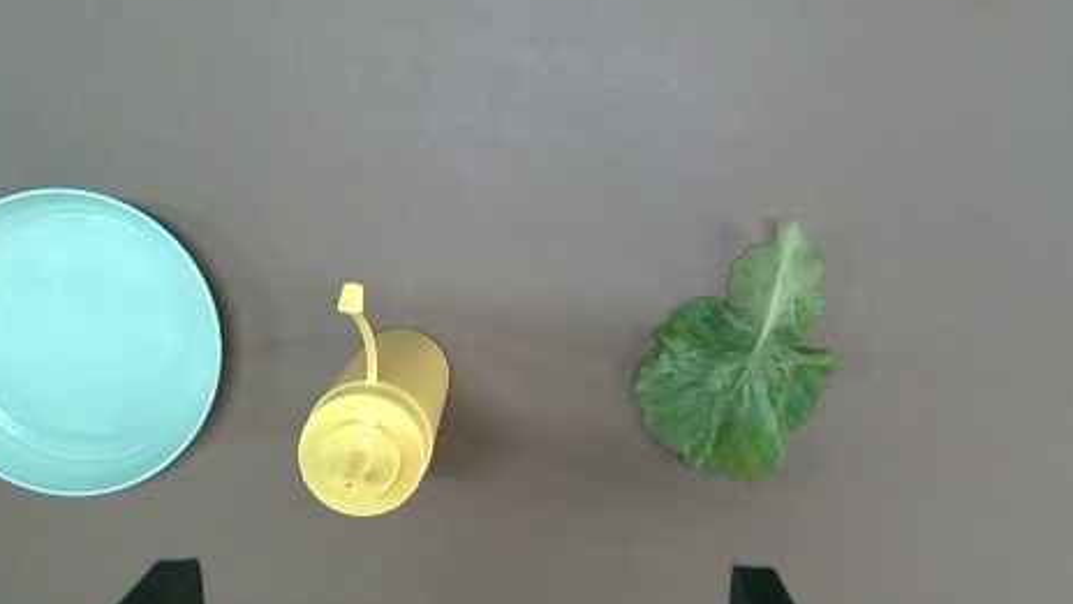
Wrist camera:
If a gripper meant to grasp the leftmost of the yellow squeeze bottle at (x=373, y=426) or the ruffled lettuce leaf in the image slipped onto the other one, which did it end up grasping?
Answer: the ruffled lettuce leaf
If a sheet were pulled sideways across the picture so it covered the ruffled lettuce leaf before the yellow squeeze bottle at (x=373, y=426), which side would it come from, right or left?
Answer: right
